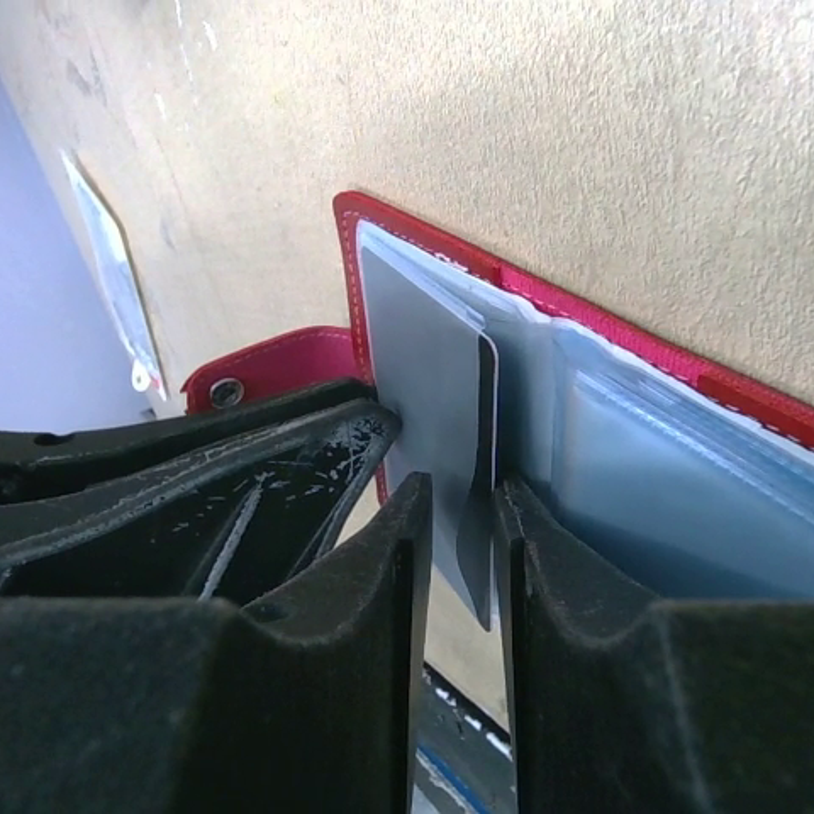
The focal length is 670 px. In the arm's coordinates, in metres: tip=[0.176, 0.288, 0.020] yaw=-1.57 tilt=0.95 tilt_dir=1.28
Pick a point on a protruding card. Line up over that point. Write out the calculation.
Protruding card: pixel (433, 365)
Where the gripper would land: (473, 481)
Gap right in the image ≈ -0.014 m
Gap up in the image ≈ 0.024 m
Image right, in the arm's axes = (cos(yaw), sin(yaw)) = (cos(-1.57), sin(-1.57)) = (0.001, -1.000)
Image up, in the arm's axes = (-sin(yaw), cos(yaw)) = (1.000, 0.001)
Move = gap right * image right + gap up * image up = -0.014 * (0.001, -1.000) + 0.024 * (1.000, 0.001) = (0.024, 0.014) m
New position = tip + move = (0.176, 0.288) + (0.024, 0.014) = (0.200, 0.302) m
Length of the move = sqrt(0.024^2 + 0.014^2) = 0.028 m
Already lined up (within 0.02 m)? 0.028 >= 0.02, so no
